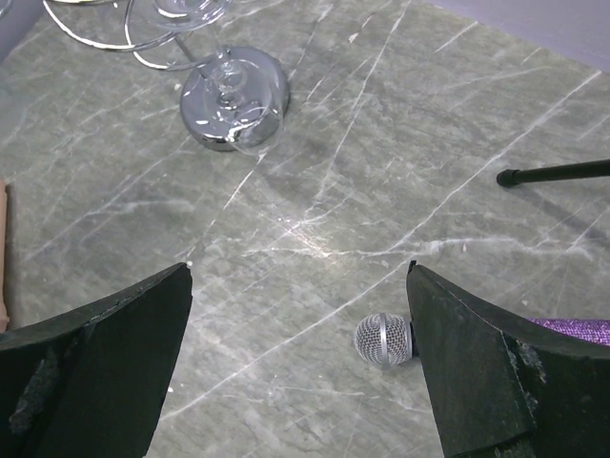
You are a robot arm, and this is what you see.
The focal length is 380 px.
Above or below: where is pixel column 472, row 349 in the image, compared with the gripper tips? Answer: In the image, pixel column 472, row 349 is below the gripper tips.
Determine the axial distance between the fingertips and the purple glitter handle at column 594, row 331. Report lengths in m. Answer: About 0.057 meters, forward only.
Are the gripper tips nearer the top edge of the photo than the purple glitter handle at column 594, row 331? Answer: Yes.
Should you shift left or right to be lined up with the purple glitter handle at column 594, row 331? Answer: I'd say right.
